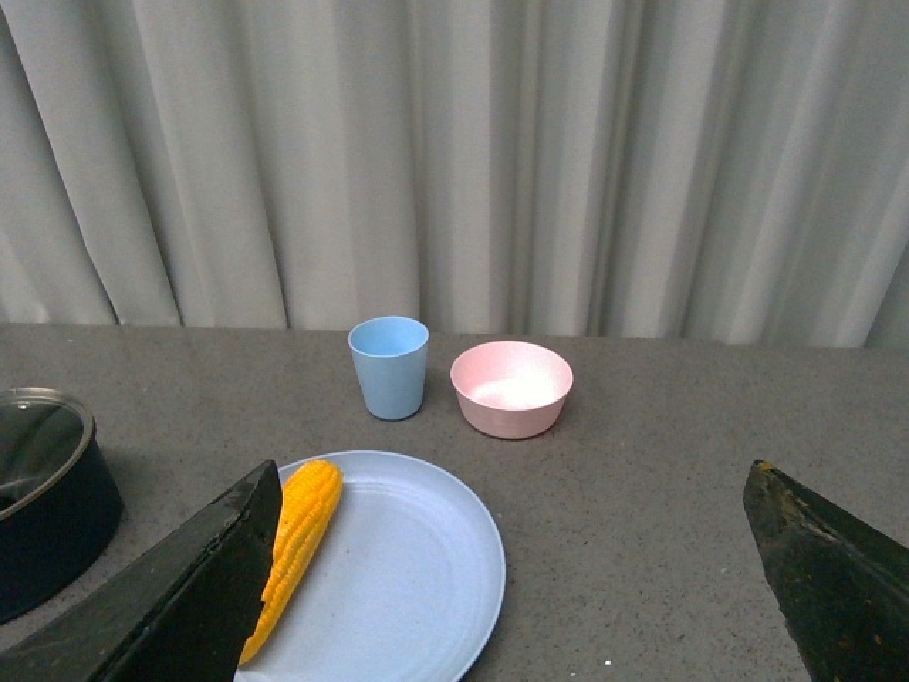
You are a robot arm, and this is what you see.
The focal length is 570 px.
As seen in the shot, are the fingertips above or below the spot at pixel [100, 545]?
Above.
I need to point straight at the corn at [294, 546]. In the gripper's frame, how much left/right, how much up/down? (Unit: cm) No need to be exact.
12 centimeters left, then 24 centimeters down.
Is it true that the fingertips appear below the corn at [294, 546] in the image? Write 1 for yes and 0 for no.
0.
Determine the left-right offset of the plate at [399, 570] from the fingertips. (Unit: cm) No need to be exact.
5 centimeters left.
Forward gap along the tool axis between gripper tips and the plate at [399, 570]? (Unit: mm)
197 millimeters.
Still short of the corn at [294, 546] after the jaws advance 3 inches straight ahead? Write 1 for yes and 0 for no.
1
